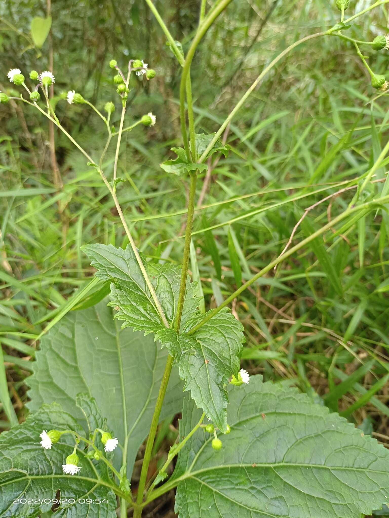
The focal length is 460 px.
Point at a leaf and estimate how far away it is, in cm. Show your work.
Position in the image: (103, 374)
Endpoints: (47, 334), (165, 416)
Apparent size = √((165 − 47)² + (416 − 334)²) = 144 px
Actual size ≈ 11.7 cm
Depth = focal length × actual size ÷ apparent size = 460 × 11.7 ÷ 144 = 37.4 cm
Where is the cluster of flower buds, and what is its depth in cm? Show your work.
Position in the image: (73, 456)
Endpoints: (40, 445), (114, 449)
Apparent size = √((114 − 40)² + (449 − 445)²) = 74 px
Actual size ≈ 4.6 cm
Depth = focal length × actual size ÷ apparent size = 460 × 4.6 ÷ 74 = 28.6 cm
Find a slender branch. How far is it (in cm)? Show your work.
Position in the image: (121, 127)
Endpoints: (113, 179), (129, 66)
Apparent size = √((129 − 113)² + (179 − 66)²) = 114 px
Actual size ≈ 7.5 cm
Depth = focal length × actual size ÷ apparent size = 460 × 7.5 ÷ 114 = 30.3 cm
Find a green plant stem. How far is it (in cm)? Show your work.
Position in the image: (152, 434)
Endpoints: (134, 516), (169, 354)
Apparent size = √((169 − 134)² + (516 − 354)²) = 166 px
Actual size ≈ 11.2 cm
Depth = focal length × actual size ÷ apparent size = 460 × 11.2 ÷ 166 = 31.0 cm
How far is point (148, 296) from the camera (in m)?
0.298
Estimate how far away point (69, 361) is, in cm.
37.0
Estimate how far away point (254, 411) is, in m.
0.342
